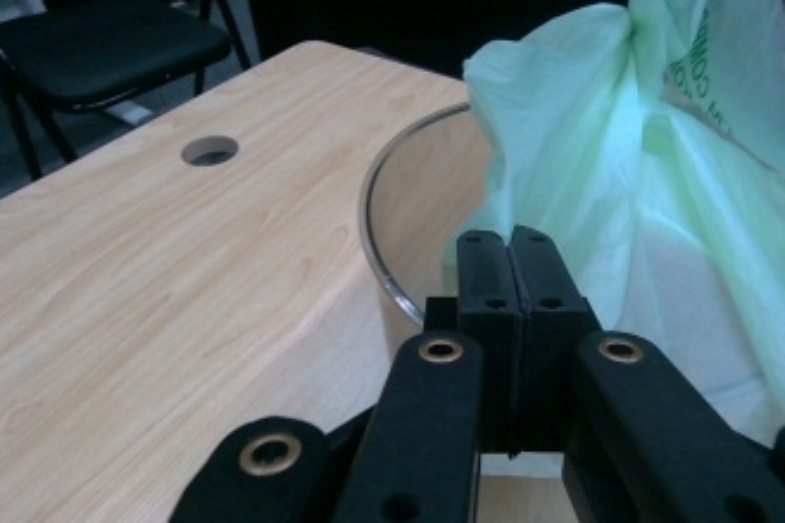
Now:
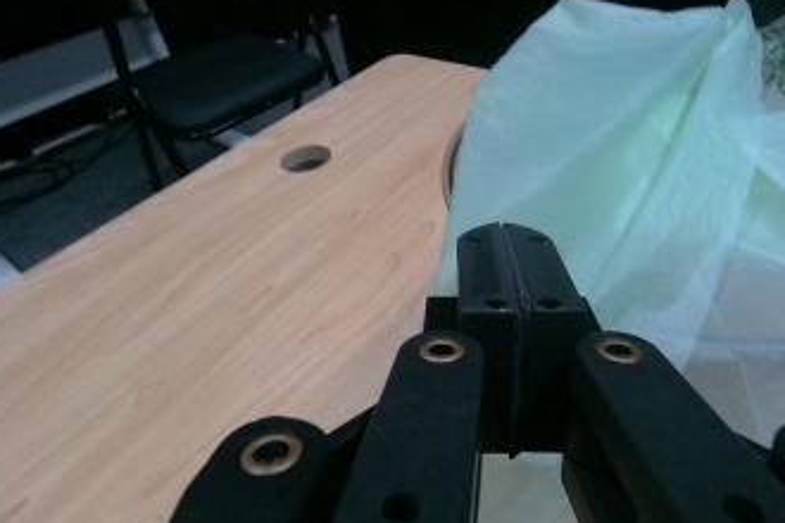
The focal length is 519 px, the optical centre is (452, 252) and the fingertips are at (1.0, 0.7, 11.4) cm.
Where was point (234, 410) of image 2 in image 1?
[127, 433]
